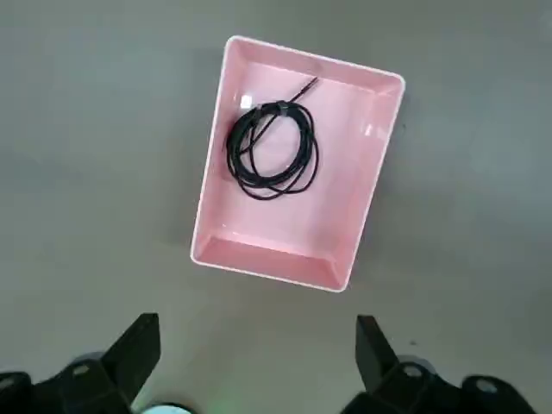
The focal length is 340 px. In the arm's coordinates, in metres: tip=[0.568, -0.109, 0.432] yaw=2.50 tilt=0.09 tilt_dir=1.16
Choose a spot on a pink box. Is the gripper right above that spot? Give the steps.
Pink box: at (299, 239)
Spot straight below the gripper: (271, 188)
Offset right in the image ≈ 0.049 m
Offset up in the image ≈ -0.094 m
Image right, in the arm's axes = (cos(yaw), sin(yaw)) = (cos(2.50), sin(2.50)) = (-0.801, 0.598)
Image up, in the arm's axes = (-sin(yaw), cos(yaw)) = (-0.598, -0.801)
Move = offset right × image right + offset up × image up = 0.049 × (-0.801, 0.598) + (-0.094) × (-0.598, -0.801) = (0.017, 0.105) m
Goal = tip + move = (0.568, -0.109) + (0.017, 0.105) = (0.585, -0.004) m
Length of the move = √(0.017² + 0.105²) = 0.106 m
Lined up (within 0.02 m)? 0.106 ≥ 0.02, so no
